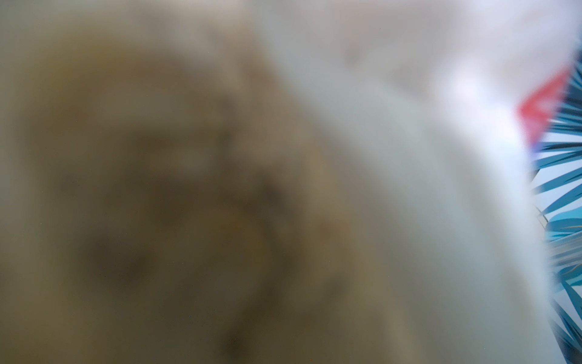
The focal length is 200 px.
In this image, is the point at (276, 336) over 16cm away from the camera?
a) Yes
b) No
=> b)
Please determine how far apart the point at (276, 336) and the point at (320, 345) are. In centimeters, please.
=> 2.3cm
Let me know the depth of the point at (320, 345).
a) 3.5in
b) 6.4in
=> a)
